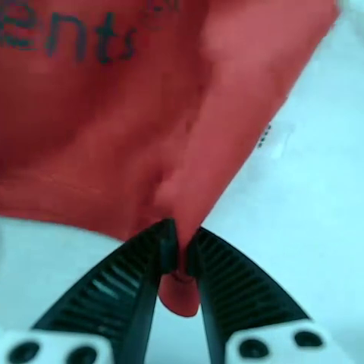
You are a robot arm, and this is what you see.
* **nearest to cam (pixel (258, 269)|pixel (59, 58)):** Pixel (258, 269)
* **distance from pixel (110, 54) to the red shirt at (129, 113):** 0.023 metres
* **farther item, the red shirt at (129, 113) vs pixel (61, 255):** Pixel (61, 255)
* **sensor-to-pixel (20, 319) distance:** 0.202 metres
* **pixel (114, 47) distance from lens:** 0.133 metres
